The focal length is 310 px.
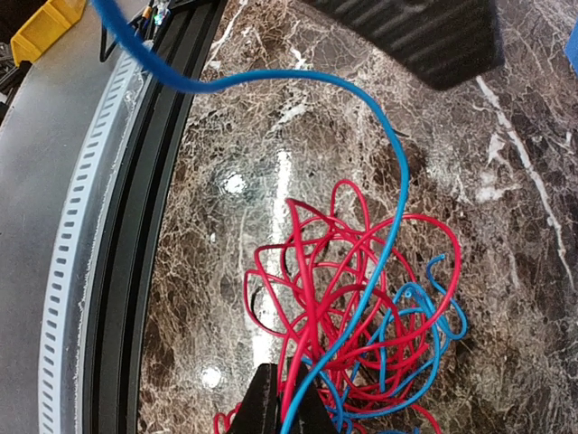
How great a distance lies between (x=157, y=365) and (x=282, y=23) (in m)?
0.27

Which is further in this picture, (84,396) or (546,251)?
(84,396)

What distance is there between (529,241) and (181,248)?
194 mm

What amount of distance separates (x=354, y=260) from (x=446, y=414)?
0.09m

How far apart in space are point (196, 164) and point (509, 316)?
0.663 ft

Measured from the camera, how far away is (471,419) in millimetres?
105

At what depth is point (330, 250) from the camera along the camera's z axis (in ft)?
0.50

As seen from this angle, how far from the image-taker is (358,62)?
18.3 centimetres

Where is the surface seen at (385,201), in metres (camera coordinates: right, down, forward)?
(0.053, -0.008, 0.151)

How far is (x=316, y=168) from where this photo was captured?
0.17 metres

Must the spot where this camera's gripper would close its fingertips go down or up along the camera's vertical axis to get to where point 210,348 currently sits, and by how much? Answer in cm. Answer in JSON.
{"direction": "down", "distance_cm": 1.9}

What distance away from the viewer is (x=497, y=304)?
0.387ft

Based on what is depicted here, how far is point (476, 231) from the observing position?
131 mm

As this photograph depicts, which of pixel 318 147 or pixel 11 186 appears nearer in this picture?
pixel 318 147

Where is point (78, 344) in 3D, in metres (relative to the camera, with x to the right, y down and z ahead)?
(-0.151, 0.095, 0.184)

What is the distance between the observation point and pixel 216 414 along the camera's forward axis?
0.14 metres

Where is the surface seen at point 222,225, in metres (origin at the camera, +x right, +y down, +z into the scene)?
(-0.033, 0.004, 0.177)

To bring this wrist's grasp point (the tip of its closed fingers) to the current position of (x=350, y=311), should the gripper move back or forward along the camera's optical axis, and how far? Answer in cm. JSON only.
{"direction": "forward", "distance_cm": 3.7}

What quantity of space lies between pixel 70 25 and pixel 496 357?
71.8cm

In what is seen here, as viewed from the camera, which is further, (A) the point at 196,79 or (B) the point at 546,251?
(A) the point at 196,79

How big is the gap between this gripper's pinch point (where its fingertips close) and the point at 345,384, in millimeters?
47

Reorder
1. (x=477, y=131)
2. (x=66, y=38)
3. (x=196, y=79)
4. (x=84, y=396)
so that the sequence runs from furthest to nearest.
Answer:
(x=66, y=38) > (x=196, y=79) > (x=84, y=396) > (x=477, y=131)

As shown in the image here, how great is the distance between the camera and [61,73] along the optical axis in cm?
34.5

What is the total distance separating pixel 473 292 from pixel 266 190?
0.400ft

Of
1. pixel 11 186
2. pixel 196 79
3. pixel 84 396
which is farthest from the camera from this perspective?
pixel 11 186

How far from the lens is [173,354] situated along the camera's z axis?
0.16 meters

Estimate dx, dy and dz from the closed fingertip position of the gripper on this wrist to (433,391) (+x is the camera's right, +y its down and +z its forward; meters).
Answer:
(0.071, 0.028, 0.022)
